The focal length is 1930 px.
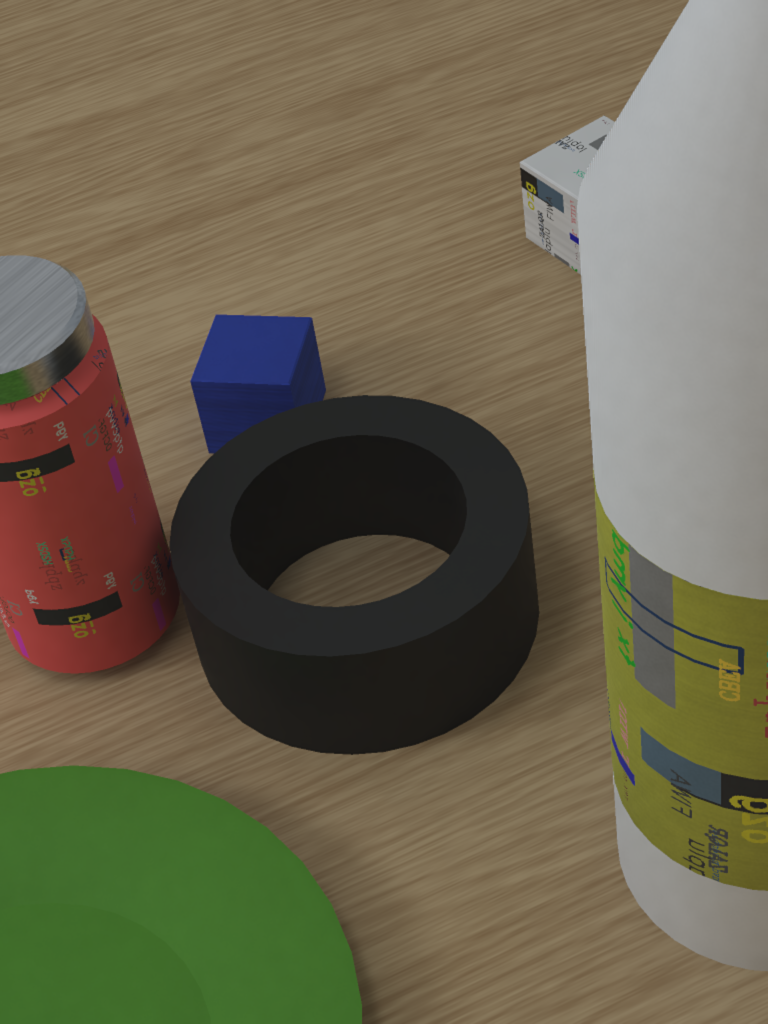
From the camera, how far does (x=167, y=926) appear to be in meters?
0.565

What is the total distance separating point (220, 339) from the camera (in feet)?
2.301

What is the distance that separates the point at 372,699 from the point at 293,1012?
100 millimetres

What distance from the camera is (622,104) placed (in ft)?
2.750

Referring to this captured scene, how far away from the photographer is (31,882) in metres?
0.580

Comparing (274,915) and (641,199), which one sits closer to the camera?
(641,199)

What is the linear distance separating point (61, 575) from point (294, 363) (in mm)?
130

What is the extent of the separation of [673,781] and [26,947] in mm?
203

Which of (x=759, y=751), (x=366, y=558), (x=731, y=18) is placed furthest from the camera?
(x=366, y=558)

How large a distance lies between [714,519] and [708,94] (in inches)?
3.74

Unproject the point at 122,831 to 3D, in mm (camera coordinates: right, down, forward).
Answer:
(-79, 97, 583)

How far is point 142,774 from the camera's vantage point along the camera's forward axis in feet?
1.948

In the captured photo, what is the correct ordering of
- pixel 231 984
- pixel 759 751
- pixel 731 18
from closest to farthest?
pixel 731 18
pixel 759 751
pixel 231 984

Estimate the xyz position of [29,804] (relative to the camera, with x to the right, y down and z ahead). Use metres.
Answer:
(-0.109, 0.090, 0.593)

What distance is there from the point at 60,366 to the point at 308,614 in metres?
0.106

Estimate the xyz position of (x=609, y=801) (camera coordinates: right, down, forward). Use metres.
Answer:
(0.068, 0.087, 0.583)

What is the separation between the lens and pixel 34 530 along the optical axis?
589mm

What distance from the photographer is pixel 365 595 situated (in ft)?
2.147

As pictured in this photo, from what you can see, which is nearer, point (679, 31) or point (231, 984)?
point (679, 31)

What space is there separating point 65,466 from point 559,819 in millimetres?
182

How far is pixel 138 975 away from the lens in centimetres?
55.6

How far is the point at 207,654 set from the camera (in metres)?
0.612

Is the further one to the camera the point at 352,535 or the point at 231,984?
the point at 352,535
